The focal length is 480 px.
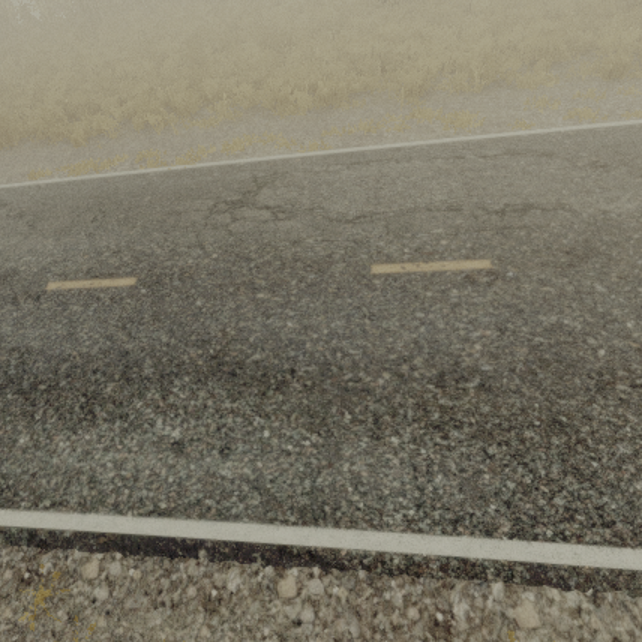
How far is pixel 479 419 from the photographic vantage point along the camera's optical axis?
5084 millimetres

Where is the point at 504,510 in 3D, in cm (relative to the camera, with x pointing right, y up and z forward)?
(162, -173, 446)

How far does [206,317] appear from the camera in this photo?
6.37 metres

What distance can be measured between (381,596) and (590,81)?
1068cm

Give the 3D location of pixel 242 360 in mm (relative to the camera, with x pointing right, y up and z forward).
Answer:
(-993, -504, 5804)

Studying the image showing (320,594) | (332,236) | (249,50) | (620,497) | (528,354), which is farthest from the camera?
(249,50)

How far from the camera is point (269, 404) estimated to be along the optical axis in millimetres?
5357

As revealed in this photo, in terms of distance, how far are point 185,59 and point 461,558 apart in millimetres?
14863

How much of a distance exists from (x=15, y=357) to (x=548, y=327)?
6.76 m

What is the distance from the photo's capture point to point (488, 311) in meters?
6.07

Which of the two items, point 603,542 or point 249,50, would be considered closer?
point 603,542

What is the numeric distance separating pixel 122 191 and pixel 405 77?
633 centimetres

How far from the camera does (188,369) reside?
5768 millimetres

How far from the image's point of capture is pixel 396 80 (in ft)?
37.9

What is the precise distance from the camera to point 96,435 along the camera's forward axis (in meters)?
5.21

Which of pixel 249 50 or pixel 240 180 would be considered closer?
pixel 240 180

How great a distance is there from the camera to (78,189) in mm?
9389

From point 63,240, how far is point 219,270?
3.22 meters

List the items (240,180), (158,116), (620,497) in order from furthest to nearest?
(158,116), (240,180), (620,497)

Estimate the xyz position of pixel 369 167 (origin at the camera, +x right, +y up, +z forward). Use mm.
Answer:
(781, 2644, 8804)

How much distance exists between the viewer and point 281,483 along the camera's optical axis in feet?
15.5

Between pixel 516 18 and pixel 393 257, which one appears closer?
pixel 393 257

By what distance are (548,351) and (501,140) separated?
4.91 m
